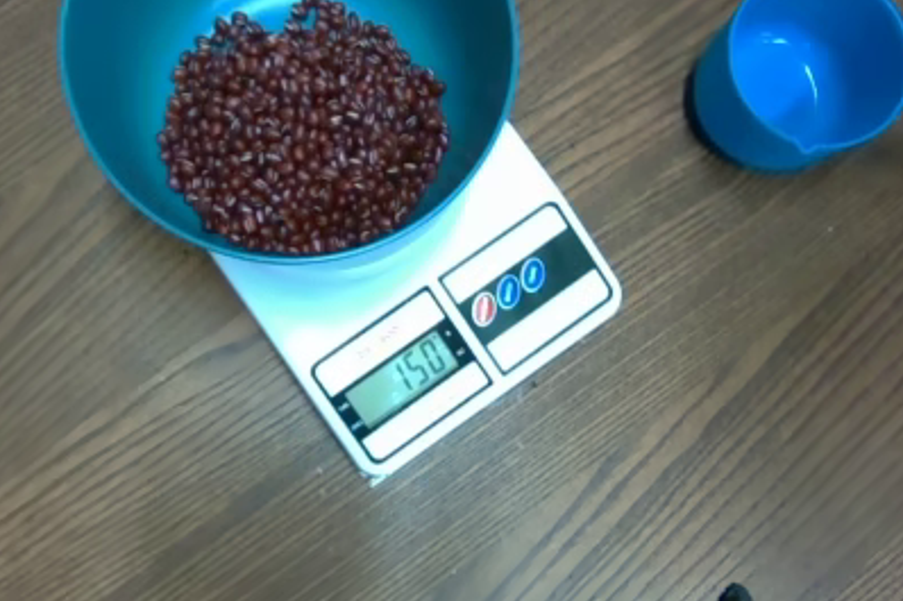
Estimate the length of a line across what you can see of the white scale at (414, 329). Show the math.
Actual size: about 15.2 cm
Edges: (294, 372), (558, 191)
Apparent size = sqrt((558 - 294)^2 + (372 - 191)^2) = 320 px
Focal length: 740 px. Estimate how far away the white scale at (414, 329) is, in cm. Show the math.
Depth = focal length * actual size / apparent size = 740 * 15.2 / 320 = 35.1 cm
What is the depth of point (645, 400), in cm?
36.7
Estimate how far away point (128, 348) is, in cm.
35.9
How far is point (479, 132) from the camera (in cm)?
29.1
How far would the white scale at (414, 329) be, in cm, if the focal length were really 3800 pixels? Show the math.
Depth = focal length * actual size / apparent size = 3800 * 15.2 / 320 = 180.5 cm
